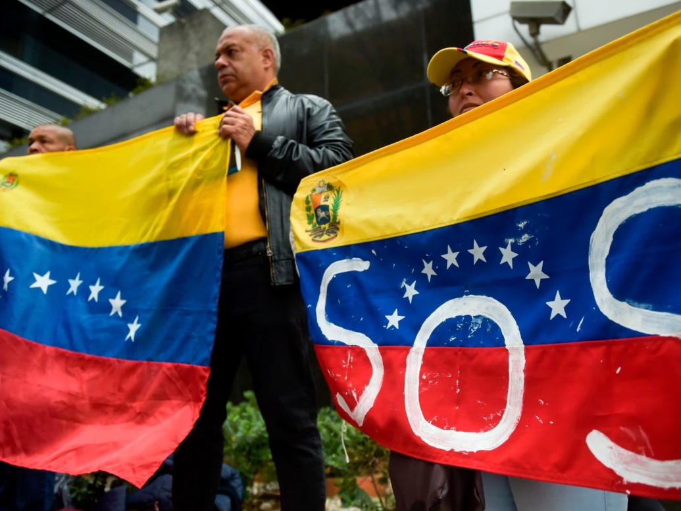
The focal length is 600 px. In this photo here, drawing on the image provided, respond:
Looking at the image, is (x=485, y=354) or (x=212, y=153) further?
(x=212, y=153)

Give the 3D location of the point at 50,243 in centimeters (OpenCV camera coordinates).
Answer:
(-136, -5, 288)

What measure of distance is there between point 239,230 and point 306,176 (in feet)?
1.08

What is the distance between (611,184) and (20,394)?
241 centimetres

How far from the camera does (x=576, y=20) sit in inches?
202

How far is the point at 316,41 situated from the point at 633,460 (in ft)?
18.7

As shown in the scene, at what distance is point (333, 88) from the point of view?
19.9 feet

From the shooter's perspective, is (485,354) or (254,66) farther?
(254,66)

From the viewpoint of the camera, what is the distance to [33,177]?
3.08m

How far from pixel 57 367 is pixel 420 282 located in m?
1.66

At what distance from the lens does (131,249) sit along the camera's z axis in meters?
2.61

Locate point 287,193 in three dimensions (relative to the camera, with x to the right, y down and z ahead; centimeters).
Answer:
(-21, -24, 237)

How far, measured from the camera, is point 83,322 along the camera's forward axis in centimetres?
261

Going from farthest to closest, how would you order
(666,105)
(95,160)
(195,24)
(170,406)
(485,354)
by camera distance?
(195,24) > (95,160) > (170,406) > (485,354) > (666,105)

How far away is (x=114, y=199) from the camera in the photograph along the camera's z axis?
9.15ft

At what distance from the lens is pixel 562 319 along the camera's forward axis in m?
1.53

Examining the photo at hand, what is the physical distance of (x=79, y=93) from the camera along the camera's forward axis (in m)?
8.40

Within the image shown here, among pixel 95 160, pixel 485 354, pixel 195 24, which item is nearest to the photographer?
pixel 485 354

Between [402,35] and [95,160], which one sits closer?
[95,160]

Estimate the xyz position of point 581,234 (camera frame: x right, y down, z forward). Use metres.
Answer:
(0.62, -0.05, 1.52)

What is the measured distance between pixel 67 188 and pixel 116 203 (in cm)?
37

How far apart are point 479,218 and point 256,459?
244 centimetres

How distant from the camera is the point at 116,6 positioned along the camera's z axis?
21.4ft
